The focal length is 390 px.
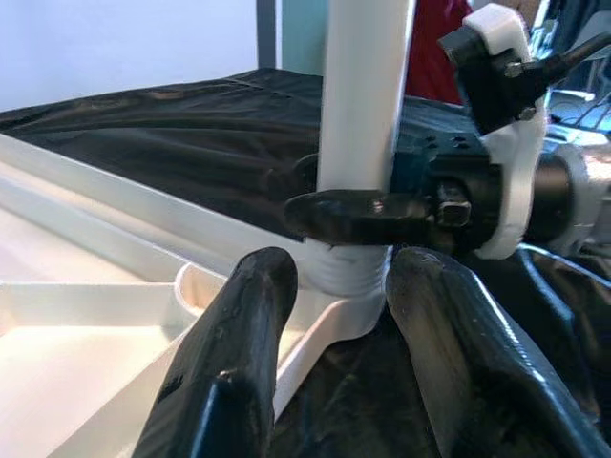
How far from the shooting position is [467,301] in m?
0.07

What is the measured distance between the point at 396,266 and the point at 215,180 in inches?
11.49

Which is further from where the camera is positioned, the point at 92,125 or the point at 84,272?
the point at 92,125

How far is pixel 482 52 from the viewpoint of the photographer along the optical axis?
0.16 metres

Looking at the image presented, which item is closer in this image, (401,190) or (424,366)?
(424,366)

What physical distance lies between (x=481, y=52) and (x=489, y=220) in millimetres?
75

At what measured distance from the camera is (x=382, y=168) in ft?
0.65

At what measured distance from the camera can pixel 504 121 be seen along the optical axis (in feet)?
0.55

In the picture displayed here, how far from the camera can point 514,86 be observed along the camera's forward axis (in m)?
0.16

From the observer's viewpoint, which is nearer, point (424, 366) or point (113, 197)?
point (424, 366)

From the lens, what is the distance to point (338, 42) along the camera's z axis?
175 millimetres

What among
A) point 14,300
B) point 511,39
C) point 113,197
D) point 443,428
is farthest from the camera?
point 113,197

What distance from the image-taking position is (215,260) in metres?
0.25

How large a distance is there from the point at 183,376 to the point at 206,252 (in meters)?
0.21

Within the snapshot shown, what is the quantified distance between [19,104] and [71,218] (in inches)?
14.74

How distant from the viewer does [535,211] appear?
0.630 feet

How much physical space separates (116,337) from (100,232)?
0.09m

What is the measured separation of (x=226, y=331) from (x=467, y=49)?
0.15m

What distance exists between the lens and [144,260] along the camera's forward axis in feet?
0.80

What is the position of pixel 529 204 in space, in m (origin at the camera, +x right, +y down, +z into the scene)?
(0.103, -0.011, 0.183)

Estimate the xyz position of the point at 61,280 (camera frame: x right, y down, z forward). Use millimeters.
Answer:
(-149, 31, 231)

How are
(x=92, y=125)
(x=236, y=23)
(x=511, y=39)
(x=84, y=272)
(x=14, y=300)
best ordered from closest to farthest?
(x=511, y=39) → (x=14, y=300) → (x=84, y=272) → (x=92, y=125) → (x=236, y=23)

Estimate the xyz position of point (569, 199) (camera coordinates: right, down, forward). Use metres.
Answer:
(0.126, -0.014, 0.189)
